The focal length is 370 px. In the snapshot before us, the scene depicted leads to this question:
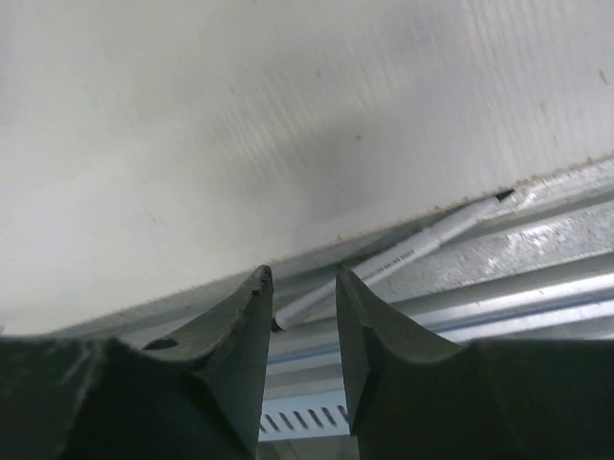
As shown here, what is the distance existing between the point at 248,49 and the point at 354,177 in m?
0.067

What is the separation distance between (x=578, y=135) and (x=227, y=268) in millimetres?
164

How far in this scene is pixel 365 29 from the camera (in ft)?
0.443

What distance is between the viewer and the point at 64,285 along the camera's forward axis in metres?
0.241

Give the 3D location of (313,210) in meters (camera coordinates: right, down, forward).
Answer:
(0.002, -0.010, 0.171)

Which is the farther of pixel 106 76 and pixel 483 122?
pixel 106 76

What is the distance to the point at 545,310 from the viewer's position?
166 mm

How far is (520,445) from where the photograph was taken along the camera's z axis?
1.16 inches

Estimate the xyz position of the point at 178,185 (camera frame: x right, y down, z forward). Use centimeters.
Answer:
(-6.4, -2.3, 18.5)

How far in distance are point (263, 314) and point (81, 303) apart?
0.189m

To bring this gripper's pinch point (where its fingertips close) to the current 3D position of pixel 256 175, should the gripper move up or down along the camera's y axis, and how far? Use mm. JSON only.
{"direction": "up", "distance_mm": 44}

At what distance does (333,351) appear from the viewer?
208 millimetres

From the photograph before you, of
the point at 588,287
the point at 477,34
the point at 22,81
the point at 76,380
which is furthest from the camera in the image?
the point at 22,81

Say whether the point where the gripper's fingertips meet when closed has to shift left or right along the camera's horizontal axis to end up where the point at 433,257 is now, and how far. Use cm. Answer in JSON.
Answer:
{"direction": "right", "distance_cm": 5.8}

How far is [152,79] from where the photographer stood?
165 mm

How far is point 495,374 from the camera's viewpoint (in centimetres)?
3.3

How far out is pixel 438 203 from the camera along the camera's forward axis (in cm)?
15.5

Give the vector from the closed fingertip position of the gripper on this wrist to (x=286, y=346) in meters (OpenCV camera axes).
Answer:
(-0.011, 0.048, 0.067)

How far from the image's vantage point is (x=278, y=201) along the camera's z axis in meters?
0.174

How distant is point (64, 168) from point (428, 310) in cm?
20.5

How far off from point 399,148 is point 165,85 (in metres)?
0.106

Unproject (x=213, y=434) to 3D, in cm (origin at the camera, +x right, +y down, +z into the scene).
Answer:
(-1.7, 3.6, 6.5)

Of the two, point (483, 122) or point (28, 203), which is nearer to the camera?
point (483, 122)

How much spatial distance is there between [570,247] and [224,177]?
0.153m

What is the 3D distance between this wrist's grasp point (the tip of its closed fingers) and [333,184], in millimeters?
43

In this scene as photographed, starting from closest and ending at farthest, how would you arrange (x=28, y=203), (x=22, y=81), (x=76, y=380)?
1. (x=76, y=380)
2. (x=22, y=81)
3. (x=28, y=203)

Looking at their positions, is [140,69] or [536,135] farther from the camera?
[140,69]
